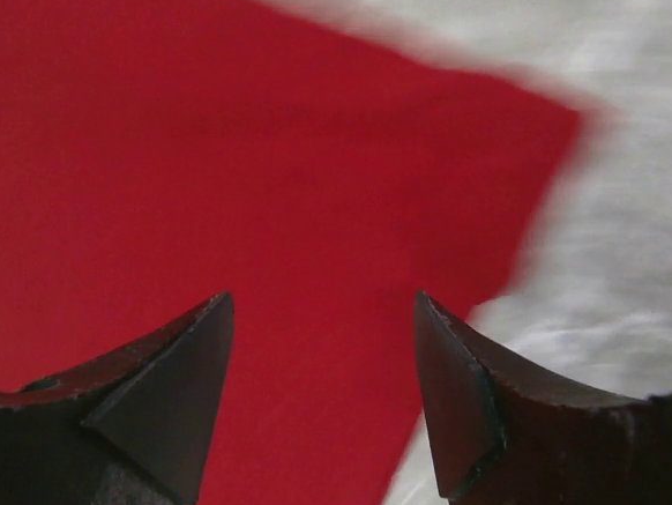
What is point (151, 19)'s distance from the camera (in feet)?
0.783

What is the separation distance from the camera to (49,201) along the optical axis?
0.878 ft

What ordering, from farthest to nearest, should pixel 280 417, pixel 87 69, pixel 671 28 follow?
pixel 280 417, pixel 87 69, pixel 671 28

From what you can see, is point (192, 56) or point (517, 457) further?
point (192, 56)

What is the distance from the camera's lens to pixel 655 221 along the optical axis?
24.0 centimetres

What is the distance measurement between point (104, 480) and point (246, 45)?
22.0cm

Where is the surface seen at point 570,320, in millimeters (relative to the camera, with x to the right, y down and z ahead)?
(132, 38, 255)

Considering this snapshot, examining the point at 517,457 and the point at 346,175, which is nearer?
the point at 517,457

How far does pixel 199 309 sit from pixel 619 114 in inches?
9.05

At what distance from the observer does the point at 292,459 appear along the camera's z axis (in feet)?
0.943

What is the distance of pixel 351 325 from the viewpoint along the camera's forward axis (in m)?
0.268

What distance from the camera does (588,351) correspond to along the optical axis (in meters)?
0.257

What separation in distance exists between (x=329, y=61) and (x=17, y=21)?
0.175 m

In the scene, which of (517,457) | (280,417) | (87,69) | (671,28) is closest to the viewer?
(517,457)

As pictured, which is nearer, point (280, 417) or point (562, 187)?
point (562, 187)

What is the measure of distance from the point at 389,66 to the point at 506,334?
0.162 metres

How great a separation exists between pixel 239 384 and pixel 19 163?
0.186 m

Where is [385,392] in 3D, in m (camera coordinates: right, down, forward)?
(0.029, 0.084, 0.273)

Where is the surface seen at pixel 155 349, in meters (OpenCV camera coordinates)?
(-0.038, 0.021, 0.097)

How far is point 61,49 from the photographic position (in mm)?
247

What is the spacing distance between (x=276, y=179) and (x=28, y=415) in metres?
0.206

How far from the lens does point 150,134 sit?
0.252 metres

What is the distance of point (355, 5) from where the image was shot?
0.773 ft
